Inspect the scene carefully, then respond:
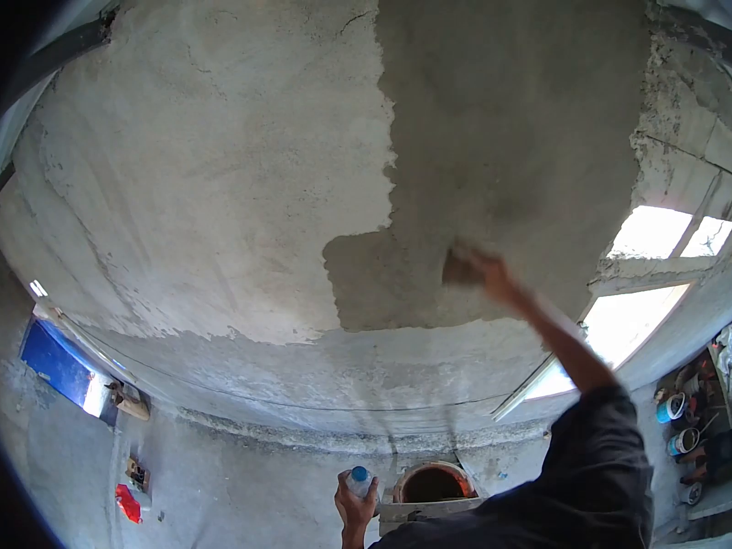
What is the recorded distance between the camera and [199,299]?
817 millimetres

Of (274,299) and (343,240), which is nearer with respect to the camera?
(343,240)

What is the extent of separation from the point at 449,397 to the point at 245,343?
106.4cm

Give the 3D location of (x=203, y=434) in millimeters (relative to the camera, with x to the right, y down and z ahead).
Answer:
(-1770, 1653, 2253)

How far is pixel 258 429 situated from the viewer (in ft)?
7.78

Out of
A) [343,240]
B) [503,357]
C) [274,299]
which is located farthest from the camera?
[503,357]

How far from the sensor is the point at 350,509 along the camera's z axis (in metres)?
0.41

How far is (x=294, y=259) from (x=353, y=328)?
1.084 ft

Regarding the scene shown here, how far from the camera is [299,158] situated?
469 mm

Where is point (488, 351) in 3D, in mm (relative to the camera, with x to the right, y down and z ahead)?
(463, 301, 981)

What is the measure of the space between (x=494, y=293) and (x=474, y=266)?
0.06 m

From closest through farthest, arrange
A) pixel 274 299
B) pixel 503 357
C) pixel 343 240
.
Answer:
pixel 343 240, pixel 274 299, pixel 503 357

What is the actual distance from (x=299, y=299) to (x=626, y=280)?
107.2 centimetres

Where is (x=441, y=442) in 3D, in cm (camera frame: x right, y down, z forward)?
(63.9, 153.0, 216.5)

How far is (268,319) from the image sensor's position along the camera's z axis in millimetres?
873

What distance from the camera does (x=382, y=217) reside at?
56.1cm

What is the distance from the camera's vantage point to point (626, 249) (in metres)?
0.61

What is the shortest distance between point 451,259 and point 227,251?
1.741ft

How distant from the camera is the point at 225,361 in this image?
1199mm

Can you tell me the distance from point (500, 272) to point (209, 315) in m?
0.91

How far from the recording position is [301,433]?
2374 millimetres

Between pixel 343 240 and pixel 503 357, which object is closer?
pixel 343 240
